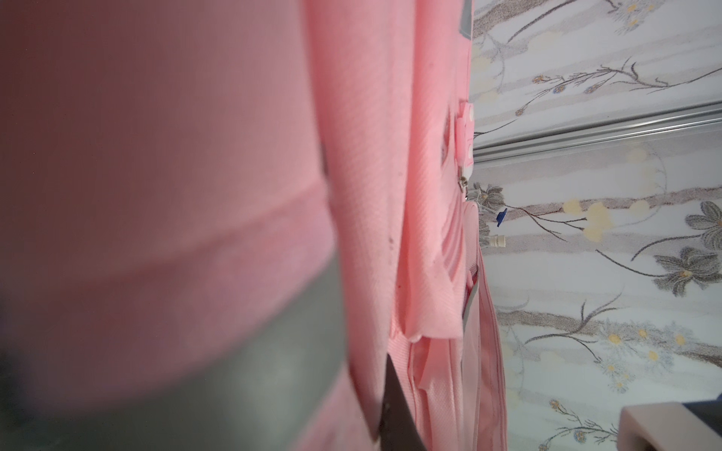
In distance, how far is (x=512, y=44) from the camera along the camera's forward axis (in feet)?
1.391

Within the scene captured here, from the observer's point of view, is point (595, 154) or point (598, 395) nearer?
point (598, 395)

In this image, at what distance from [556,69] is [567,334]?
542mm

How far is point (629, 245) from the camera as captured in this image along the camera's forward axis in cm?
56.2

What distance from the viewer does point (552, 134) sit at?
0.643 meters

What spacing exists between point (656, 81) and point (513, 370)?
0.650 m

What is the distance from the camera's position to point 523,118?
0.604 metres

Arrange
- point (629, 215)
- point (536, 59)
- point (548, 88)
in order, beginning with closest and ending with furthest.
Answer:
1. point (536, 59)
2. point (548, 88)
3. point (629, 215)

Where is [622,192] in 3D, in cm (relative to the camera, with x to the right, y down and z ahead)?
(59.2, -6.5, 58.2)

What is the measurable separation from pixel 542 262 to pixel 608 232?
0.480 ft

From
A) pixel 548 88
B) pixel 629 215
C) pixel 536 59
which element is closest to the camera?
pixel 536 59

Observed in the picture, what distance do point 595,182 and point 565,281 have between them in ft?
0.769

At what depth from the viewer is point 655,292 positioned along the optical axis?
0.532 m

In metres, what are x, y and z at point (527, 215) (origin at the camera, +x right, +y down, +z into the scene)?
(0.426, -0.017, 0.670)

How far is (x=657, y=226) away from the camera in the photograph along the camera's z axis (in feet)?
1.786

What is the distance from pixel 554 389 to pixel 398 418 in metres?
0.753

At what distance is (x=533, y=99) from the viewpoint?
1.777 feet

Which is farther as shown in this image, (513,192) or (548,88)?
(513,192)

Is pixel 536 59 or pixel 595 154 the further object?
pixel 595 154

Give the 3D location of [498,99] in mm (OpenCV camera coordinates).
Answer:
(286, -252, 549)

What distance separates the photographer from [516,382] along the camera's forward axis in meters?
0.629

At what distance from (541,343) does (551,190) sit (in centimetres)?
36.0

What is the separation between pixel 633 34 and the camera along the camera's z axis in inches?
15.65
